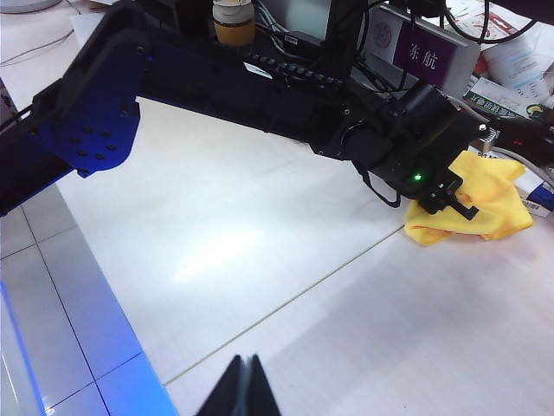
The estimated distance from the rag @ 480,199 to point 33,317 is 1.370 metres.
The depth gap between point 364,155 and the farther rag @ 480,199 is 0.129 metres.
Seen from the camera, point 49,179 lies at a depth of 0.341 metres.
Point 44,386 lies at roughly 1.150 metres from the camera.
